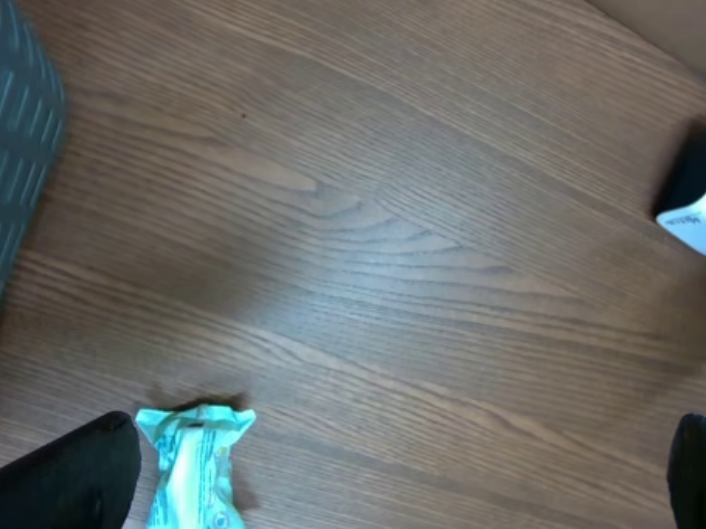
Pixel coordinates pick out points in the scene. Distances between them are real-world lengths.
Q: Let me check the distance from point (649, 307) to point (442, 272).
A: approx. 22.4cm
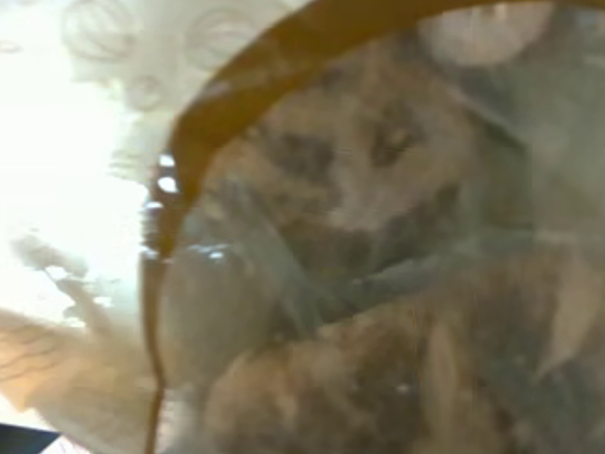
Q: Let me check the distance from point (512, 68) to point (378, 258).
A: approx. 2.5cm
